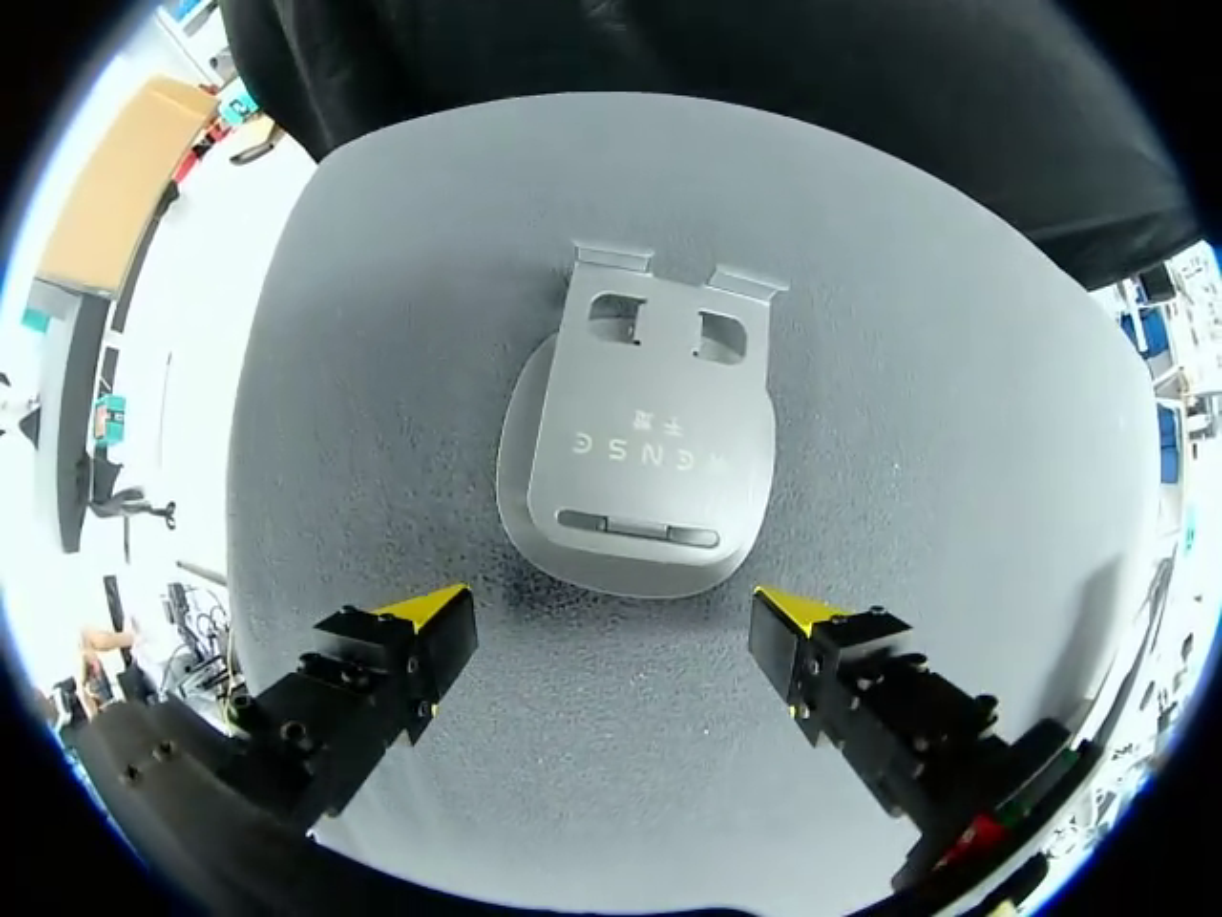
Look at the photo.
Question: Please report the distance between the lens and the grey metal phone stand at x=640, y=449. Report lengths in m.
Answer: 0.102 m.

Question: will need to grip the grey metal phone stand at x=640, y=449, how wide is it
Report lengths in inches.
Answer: 3.3 in.

